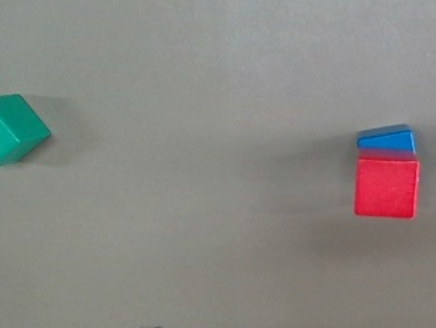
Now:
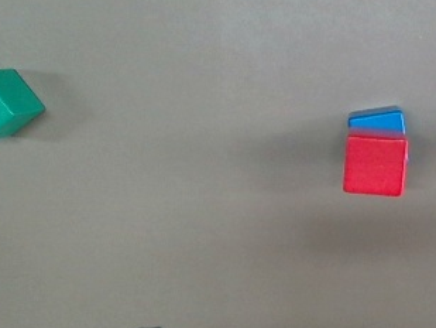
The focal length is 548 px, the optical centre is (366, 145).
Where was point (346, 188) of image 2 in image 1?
[357, 211]
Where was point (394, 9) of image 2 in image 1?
[401, 26]
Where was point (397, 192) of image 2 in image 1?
[409, 214]
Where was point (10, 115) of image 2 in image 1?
[16, 141]
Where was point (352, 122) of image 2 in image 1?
[361, 142]
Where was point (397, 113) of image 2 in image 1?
[406, 133]
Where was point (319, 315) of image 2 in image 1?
out of view
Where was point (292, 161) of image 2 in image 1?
[301, 182]
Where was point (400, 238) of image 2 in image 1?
[411, 256]
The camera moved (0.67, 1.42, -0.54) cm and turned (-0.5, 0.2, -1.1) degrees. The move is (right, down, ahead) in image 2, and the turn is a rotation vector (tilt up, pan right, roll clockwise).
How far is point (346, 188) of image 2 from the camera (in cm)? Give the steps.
Same point in image 1: (357, 211)
Lens distortion: small
Corrected for the turn = (357, 211) rotated by (0.5, -0.2, 1.1) degrees = (354, 206)
Disparity in y = 206 - 188 = 18 px
Pixels from centre = 206 - 145 = 61 px
Depth = (focal length * move down - pixels from centre * move ahead) / disparity = (548 * 1.42 - 61 * (-0.54)) / 18 = (778.16 - (-32.94)) / 18 = 811.1 / 18 = 45.1 cm
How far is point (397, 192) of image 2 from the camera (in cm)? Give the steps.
Same point in image 1: (409, 214)
Lens distortion: small
Corrected for the turn = (409, 214) rotated by (0.5, -0.2, 1.1) degrees = (406, 210)
Disparity in y = 210 - 192 = 18 px
Pixels from centre = 210 - 145 = 65 px
Depth = (focal length * move down - pixels from centre * move ahead) / disparity = (548 * 1.42 - 65 * (-0.54)) / 18 = (778.16 - (-35.1)) / 18 = 813.26 / 18 = 45.2 cm
